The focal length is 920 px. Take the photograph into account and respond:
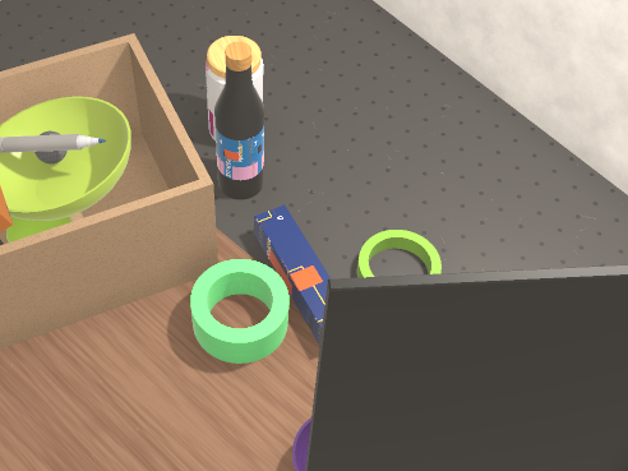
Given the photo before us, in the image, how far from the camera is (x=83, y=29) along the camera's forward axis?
1.366 meters

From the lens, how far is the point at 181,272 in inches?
42.90

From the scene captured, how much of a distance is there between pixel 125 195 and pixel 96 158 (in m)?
0.093

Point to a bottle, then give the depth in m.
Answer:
(239, 128), 1.081 m

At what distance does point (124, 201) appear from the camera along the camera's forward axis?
1176 millimetres

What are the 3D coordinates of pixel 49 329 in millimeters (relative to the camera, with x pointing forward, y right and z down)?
(1058, -310, 110)

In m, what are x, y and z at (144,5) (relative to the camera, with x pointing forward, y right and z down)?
(1.404, -0.261, -0.354)

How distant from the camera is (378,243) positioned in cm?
113.4

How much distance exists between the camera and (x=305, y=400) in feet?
3.376

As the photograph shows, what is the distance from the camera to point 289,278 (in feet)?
3.563

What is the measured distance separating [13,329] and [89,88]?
12.55 inches

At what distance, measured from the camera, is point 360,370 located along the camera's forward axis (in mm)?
590

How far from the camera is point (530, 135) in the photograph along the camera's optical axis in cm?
128.2

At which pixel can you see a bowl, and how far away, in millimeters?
(74, 169), 1096 millimeters
